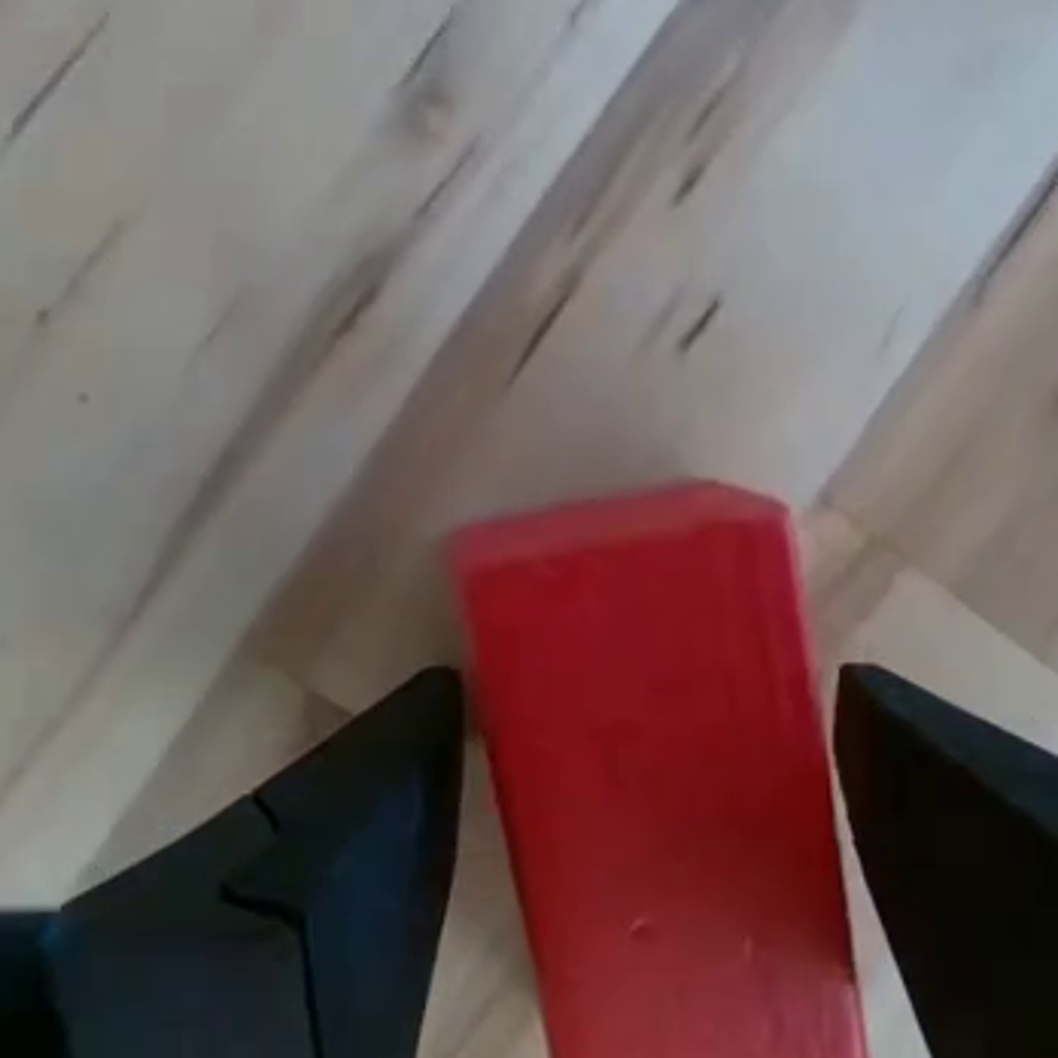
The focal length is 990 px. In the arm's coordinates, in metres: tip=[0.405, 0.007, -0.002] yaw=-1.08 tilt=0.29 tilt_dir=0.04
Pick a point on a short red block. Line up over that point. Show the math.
Short red block: at (633, 646)
Where the gripper would land: (663, 705)
Error right in the picture ≈ -0.009 m
Error up in the picture ≈ 0.013 m
Picture right, in the arm's axes = (cos(yaw), sin(yaw)) = (cos(-1.08), sin(-1.08)) = (0.471, -0.882)
Picture up, in the arm's axes = (-sin(yaw), cos(yaw)) = (0.882, 0.471)
Move = error right × picture right + error up × picture up = -0.009 × (0.471, -0.882) + 0.013 × (0.882, 0.471) = (0.007, 0.014) m
Goal = tip + move = (0.405, 0.007) + (0.007, 0.014) = (0.412, 0.021) m
Length of the move = √(0.007² + 0.014²) = 0.016 m
Lined up before moving (within 0.02 m)? 0.016 < 0.02, so yes
